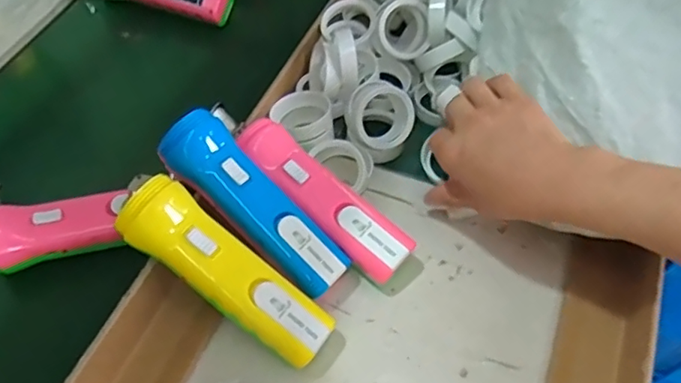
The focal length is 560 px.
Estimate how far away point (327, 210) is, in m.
0.415
